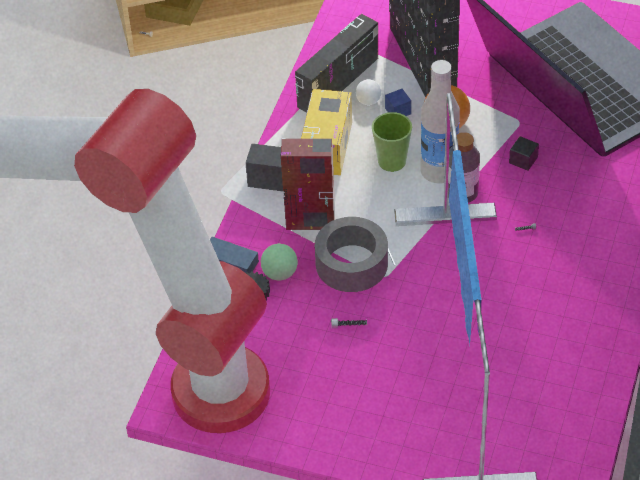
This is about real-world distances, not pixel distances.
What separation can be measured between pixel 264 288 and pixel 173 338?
301 millimetres

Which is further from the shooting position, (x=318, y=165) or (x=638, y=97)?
(x=638, y=97)

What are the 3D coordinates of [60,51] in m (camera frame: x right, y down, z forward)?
(-0.580, -0.421, 4.045)

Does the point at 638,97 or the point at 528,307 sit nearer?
the point at 528,307

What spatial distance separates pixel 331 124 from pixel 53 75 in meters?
1.255

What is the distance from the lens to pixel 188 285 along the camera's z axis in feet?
7.962

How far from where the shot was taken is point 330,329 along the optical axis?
273.3 cm

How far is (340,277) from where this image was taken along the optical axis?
2.755 meters

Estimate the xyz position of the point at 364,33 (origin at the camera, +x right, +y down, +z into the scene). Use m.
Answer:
(0.074, -0.345, 3.027)

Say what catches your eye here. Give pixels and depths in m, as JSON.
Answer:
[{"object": "ball", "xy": [368, 92], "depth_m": 3.005}, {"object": "block", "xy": [523, 153], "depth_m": 2.906}]

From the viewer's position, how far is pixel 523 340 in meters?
2.707

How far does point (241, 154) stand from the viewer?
3.821 meters

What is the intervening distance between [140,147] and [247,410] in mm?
505

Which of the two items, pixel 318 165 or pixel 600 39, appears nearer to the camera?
pixel 318 165

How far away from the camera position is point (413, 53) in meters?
3.044

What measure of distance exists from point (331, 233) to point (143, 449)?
0.760 metres

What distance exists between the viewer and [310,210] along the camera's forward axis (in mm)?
2826

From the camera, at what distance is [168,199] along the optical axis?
2.337 m
